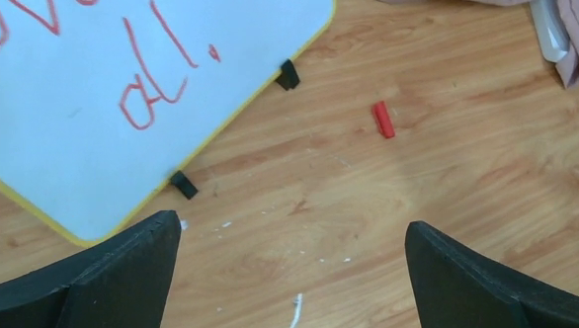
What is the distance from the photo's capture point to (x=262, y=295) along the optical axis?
40.0 centimetres

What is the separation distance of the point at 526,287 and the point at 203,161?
36.3 centimetres

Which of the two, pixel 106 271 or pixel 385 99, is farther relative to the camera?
pixel 385 99

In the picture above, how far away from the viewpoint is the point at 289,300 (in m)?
0.403

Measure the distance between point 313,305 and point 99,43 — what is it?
0.952ft

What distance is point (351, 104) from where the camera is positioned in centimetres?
47.5

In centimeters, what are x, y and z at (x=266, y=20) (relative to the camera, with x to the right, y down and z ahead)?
(-2.1, -13.2, 39.5)

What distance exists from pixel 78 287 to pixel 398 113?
1.453 feet

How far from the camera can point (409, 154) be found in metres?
0.474

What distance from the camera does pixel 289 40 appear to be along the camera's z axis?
1.402 feet

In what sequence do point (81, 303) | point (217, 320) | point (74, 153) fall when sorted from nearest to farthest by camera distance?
point (81, 303)
point (74, 153)
point (217, 320)

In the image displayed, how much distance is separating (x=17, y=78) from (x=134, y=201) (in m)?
0.134

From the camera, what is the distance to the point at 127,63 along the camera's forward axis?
313 millimetres

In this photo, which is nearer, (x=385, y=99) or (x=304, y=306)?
(x=304, y=306)

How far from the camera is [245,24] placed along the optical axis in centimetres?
37.9

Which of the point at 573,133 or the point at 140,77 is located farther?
the point at 573,133

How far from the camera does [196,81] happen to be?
363 mm

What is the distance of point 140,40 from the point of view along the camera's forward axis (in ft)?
1.029

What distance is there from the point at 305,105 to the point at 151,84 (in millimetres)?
180

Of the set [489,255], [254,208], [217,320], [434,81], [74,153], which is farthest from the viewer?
[434,81]

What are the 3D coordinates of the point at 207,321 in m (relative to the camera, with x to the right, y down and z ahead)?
(-0.074, 0.143, 0.384)

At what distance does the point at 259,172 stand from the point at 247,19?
5.75 inches

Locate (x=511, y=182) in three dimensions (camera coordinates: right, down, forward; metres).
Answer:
(0.259, 0.021, 0.493)
